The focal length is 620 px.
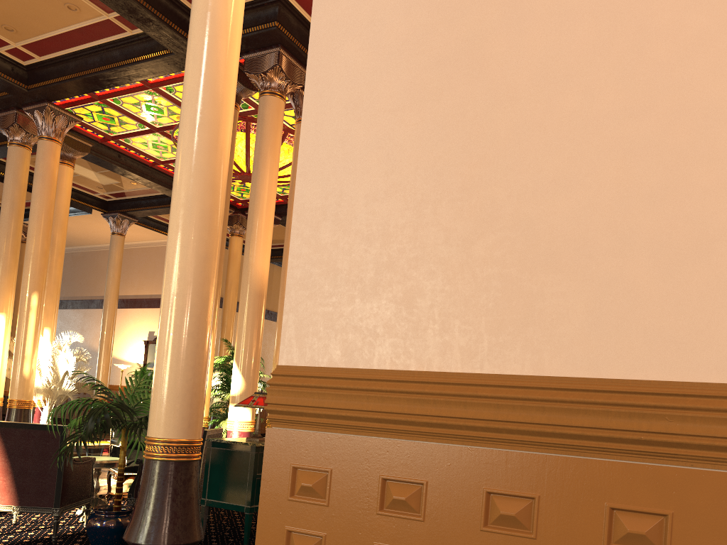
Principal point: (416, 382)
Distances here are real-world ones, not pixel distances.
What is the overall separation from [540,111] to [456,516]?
3.69 feet

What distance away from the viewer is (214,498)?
5.16 m

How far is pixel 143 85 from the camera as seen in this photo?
1007cm

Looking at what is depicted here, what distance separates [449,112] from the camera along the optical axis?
1.80 meters

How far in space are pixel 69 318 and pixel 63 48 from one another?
15.6m

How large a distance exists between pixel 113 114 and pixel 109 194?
5.25 metres

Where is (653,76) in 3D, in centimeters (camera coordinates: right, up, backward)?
(60, 78, -156)

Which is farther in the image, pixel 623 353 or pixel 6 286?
pixel 6 286

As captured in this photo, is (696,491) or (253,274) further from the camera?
(253,274)

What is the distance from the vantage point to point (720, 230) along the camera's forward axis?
1.47 m

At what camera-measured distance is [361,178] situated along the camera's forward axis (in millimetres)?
1918

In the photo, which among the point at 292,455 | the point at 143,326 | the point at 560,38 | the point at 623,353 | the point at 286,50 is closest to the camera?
the point at 623,353

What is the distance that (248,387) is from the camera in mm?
8215

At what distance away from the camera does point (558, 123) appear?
166 centimetres

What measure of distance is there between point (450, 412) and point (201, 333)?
292 centimetres

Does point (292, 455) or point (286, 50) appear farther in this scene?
point (286, 50)

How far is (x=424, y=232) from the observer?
71.2 inches

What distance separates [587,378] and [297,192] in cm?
112

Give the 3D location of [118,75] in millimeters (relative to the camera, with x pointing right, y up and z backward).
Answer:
(-4458, 4600, -9248)

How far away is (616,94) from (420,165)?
564mm

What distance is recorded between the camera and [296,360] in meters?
1.97

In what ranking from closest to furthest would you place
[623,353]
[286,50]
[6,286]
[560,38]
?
[623,353] → [560,38] → [286,50] → [6,286]

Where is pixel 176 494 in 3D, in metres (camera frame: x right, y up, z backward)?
(-1.54, -0.73, -4.05)
